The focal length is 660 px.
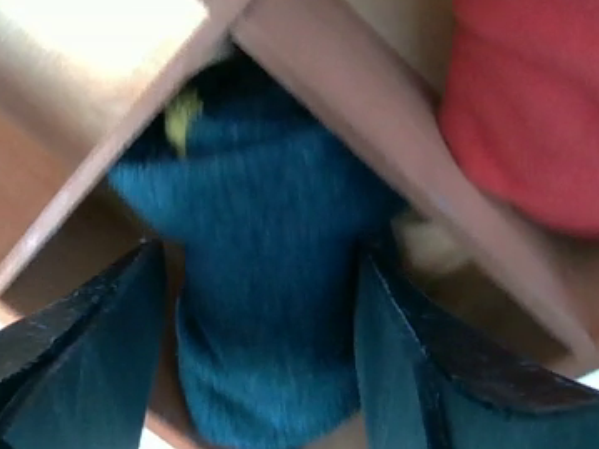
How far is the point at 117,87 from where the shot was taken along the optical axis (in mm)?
153

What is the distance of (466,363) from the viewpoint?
0.08m

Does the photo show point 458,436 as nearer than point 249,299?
Yes

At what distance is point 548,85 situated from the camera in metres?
0.10

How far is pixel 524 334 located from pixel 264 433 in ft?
0.19

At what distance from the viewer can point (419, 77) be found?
13.6cm

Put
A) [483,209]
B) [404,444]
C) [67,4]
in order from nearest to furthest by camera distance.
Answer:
[404,444], [483,209], [67,4]

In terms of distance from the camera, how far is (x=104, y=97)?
0.15 metres

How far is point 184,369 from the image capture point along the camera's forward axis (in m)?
0.14

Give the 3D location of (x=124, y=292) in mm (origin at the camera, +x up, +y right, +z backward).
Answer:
(-12, -30, -112)

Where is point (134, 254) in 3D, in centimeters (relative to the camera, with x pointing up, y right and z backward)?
(-0.6, -3.3, -13.2)

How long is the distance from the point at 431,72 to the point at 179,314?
0.241 feet

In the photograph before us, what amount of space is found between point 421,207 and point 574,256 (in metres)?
0.04

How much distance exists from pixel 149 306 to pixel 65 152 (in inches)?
2.28

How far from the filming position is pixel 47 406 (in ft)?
0.25

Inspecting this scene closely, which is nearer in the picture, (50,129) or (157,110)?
(157,110)

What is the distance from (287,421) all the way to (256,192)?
5.8 cm

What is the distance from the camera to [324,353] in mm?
137

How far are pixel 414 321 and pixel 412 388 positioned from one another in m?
0.02

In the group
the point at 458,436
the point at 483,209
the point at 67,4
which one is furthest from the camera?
the point at 67,4

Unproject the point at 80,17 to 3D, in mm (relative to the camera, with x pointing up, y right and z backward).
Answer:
(47, -50, -144)

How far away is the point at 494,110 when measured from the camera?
0.358 ft

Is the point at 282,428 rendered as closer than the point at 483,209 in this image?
No
